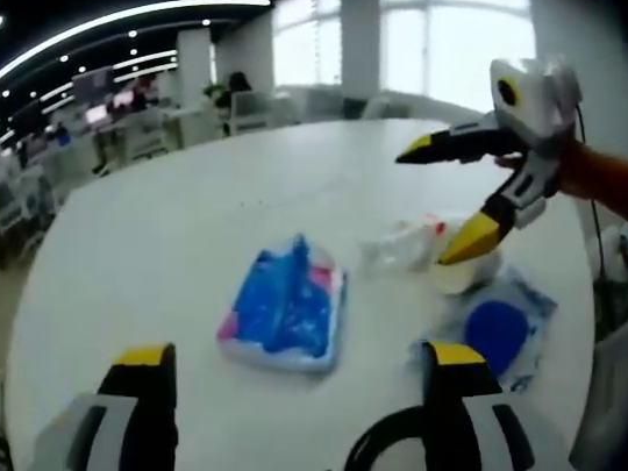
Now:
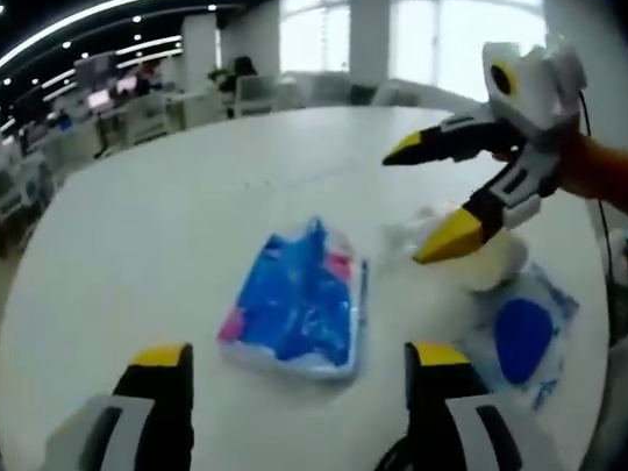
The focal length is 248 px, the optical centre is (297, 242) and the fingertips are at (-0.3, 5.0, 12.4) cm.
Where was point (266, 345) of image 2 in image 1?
[258, 342]
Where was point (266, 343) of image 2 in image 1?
[258, 340]
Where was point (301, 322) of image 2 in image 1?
[287, 323]
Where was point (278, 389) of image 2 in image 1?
[268, 379]
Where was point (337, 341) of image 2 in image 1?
[317, 338]
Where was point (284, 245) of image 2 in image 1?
[273, 259]
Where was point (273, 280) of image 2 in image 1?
[264, 289]
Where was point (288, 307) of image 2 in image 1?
[276, 311]
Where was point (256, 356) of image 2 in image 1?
[249, 351]
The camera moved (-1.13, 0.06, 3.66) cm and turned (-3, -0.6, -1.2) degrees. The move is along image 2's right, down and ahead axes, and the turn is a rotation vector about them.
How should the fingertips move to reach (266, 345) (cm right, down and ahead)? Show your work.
Match in image 1: (258, 342)
Lens distortion: small
With the camera's turn undone = (258, 342) rotated by (3, 0.6, 1.2) degrees = (259, 326)
Disparity in y = 326 - 345 = -19 px
Pixels from centre = 326 - 242 = 84 px
Depth = (focal length * move down - pixels from centre * move ahead) / disparity = (248 * 0.06 - 84 * 3.66) / (-19) = (14.88 - 307.44) / (-19) = -292.56 / (-19) = 15.4 cm
Right of the camera ≈ -2.1 cm
Down from the camera ≈ 6.9 cm
From the fingertips = (right, down, depth) - fingertips = (-2.1, 6.9, 15.4) - (-0.3, 5.0, 12.4) = (-1.8, 1.9, 3.0) cm
Between the fingers? no
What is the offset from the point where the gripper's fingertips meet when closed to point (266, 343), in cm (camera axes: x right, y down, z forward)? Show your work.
Match in image 1: (258, 340)
Lens distortion: small
With the camera's turn undone = (258, 340) rotated by (3, 0.6, 1.2) degrees = (259, 324)
Disparity in y = 324 - 343 = -19 px
Pixels from centre = 324 - 242 = 82 px
Depth = (focal length * move down - pixels from centre * move ahead) / disparity = (248 * 0.06 - 82 * 3.66) / (-19) = (14.88 - 300.12) / (-19) = -285.24 / (-19) = 15.0 cm
Right of the camera ≈ -2.0 cm
Down from the camera ≈ 6.6 cm
From the fingertips = (right, down, depth) - fingertips = (-2.0, 6.6, 15.0) - (-0.3, 5.0, 12.4) = (-1.7, 1.6, 2.6) cm
Between the fingers? no
